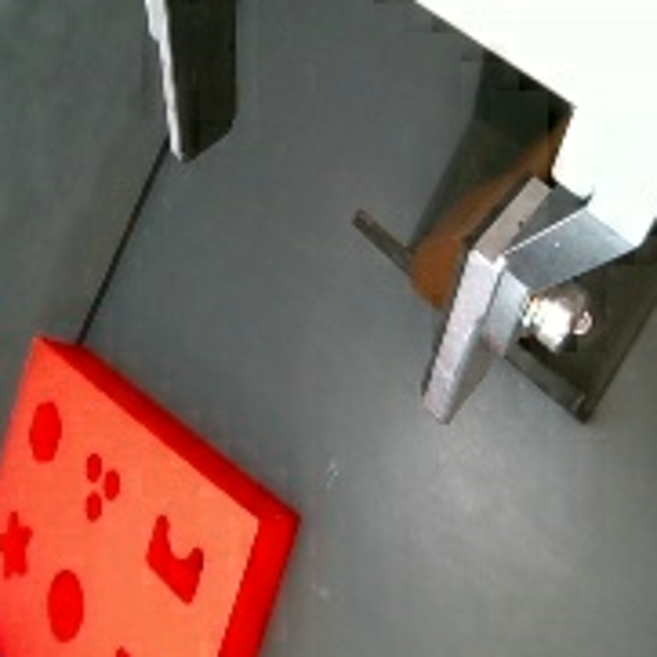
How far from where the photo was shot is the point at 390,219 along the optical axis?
1.175 feet

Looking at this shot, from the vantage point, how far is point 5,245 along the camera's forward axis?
428mm

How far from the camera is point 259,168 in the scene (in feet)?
1.334

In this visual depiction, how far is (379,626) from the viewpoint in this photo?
1.080ft

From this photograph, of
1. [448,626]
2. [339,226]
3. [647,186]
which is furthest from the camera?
[339,226]

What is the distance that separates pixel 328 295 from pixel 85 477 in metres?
0.192

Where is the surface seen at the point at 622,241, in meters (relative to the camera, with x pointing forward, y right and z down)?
(0.092, 0.045, -0.010)

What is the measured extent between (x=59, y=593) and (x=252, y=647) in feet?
0.492

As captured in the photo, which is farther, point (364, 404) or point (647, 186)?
point (364, 404)

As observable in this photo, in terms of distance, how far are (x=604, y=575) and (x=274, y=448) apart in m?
0.194

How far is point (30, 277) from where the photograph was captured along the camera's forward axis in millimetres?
439

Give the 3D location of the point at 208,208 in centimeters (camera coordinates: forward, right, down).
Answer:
(42.3, -9.0, -6.7)

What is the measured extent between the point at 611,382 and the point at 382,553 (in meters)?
0.140

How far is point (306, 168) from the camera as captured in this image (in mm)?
389

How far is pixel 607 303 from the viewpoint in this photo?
0.965 ft

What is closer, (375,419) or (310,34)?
(375,419)

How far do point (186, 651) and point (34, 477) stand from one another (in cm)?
16.7

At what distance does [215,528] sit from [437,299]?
163mm

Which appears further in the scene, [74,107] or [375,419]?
[74,107]

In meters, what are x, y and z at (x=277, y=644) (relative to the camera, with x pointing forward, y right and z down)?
(0.355, -0.032, 0.151)

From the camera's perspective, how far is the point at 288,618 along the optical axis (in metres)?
0.354

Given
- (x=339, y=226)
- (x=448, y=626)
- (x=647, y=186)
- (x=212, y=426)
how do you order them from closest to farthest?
(x=647, y=186) < (x=448, y=626) < (x=339, y=226) < (x=212, y=426)

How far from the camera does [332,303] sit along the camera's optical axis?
1.209ft
